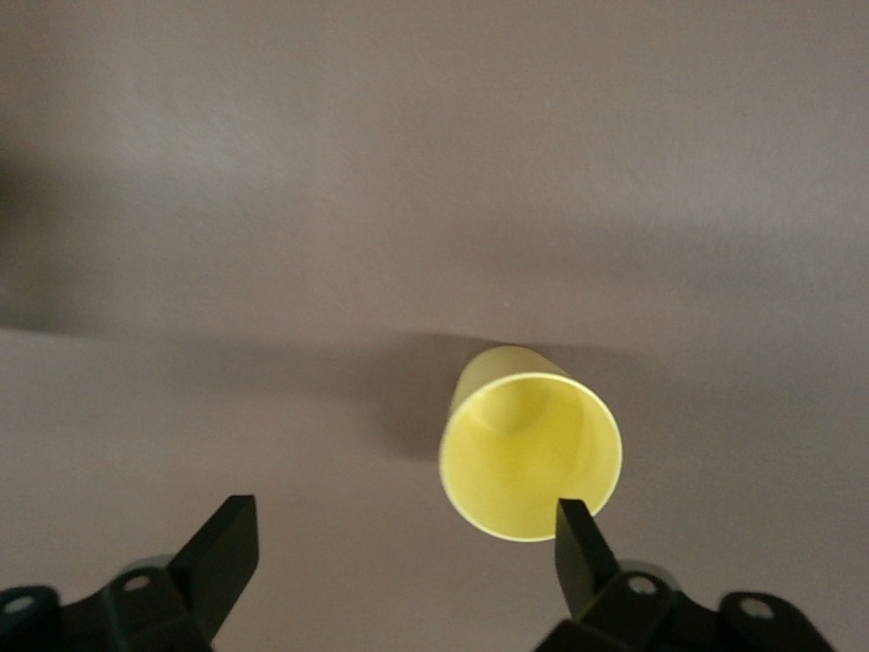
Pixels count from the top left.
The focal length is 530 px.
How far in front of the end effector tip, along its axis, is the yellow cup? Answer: Roughly 12.1 cm ahead of the tips.
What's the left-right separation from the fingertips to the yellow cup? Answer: Best guess: 6.1 cm to the right.
